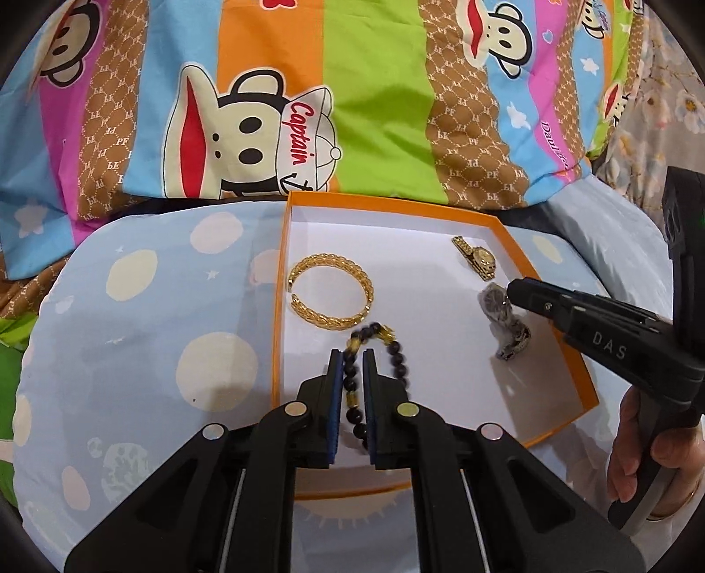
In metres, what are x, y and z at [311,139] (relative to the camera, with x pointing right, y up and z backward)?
(-0.049, 0.179, -0.293)

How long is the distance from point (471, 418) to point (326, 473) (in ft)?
0.300

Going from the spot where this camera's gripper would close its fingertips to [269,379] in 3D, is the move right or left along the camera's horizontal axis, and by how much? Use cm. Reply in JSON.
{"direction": "left", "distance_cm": 4.5}

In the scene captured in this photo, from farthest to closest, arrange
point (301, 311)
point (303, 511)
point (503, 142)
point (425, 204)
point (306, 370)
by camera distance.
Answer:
point (503, 142) → point (425, 204) → point (301, 311) → point (306, 370) → point (303, 511)

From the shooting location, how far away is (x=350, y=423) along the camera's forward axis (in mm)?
128

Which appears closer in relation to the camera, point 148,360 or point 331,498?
point 331,498

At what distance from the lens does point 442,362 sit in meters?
0.163

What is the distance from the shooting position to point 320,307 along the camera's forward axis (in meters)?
0.173

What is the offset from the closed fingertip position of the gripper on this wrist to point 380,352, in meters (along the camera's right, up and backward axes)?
(0.017, -0.006, -0.030)

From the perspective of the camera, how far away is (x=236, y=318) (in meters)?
0.158

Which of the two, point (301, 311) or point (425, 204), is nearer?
point (301, 311)

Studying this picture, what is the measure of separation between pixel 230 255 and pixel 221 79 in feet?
0.674

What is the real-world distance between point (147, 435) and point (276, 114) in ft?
1.055

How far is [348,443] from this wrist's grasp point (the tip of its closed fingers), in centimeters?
4.6

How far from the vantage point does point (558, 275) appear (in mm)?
254

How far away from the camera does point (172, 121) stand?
0.709 feet

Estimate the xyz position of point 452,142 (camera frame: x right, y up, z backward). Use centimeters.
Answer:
(14.2, 20.5, -32.8)

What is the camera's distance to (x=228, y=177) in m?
0.257

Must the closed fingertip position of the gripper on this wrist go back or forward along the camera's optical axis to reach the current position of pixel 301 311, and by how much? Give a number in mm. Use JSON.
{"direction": "forward", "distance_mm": 35}

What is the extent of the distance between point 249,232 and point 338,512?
0.675 feet

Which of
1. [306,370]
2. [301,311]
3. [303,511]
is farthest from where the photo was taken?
[301,311]

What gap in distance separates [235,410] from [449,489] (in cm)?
11.8

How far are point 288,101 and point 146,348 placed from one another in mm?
294

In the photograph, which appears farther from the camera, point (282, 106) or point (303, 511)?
point (282, 106)

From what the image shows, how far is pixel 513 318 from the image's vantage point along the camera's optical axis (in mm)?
187

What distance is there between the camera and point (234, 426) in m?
0.117

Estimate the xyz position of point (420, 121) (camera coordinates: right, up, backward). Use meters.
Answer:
(0.093, 0.226, -0.315)
